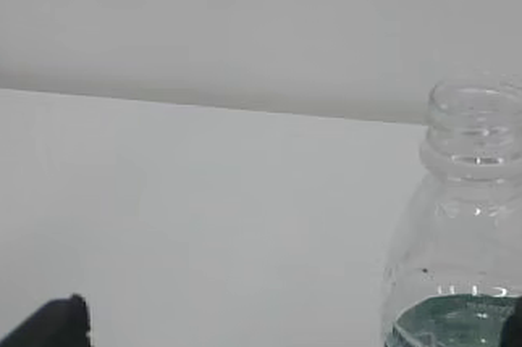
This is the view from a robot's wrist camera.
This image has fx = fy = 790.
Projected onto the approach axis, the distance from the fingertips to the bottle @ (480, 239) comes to 89 mm.
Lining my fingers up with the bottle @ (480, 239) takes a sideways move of 55 mm right.
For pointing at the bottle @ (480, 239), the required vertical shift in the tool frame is down.
